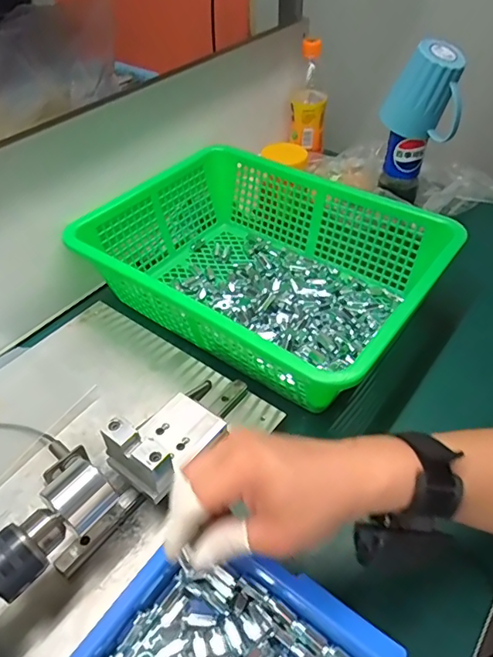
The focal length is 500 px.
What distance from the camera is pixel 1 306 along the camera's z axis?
66.0cm

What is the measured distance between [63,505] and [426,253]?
0.495 m

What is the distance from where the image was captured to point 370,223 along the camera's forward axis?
65.2cm

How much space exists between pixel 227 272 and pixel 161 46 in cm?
114.6

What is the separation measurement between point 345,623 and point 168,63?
1.610 metres

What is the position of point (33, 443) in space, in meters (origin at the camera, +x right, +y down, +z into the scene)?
(-0.208, 0.112, 0.485)

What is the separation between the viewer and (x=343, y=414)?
538 millimetres

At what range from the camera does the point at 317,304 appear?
0.603m

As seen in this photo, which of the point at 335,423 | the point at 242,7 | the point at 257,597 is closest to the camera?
the point at 257,597

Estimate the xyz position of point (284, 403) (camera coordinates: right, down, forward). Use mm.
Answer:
(42, 83, 548)

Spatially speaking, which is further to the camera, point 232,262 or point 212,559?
point 232,262

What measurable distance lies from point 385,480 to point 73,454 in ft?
0.874

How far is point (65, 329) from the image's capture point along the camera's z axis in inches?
23.59

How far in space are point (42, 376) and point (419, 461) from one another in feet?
1.318

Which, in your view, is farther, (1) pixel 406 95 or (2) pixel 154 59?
(2) pixel 154 59

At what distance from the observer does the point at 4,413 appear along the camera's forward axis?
510mm

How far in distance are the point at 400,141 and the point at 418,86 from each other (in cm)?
7.8

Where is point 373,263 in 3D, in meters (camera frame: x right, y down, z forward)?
(0.172, -0.087, 0.671)

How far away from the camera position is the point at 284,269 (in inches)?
27.35

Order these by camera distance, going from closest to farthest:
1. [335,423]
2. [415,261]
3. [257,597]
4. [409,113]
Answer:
[257,597] < [335,423] < [415,261] < [409,113]

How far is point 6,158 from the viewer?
87.6 cm

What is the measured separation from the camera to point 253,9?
142.6cm
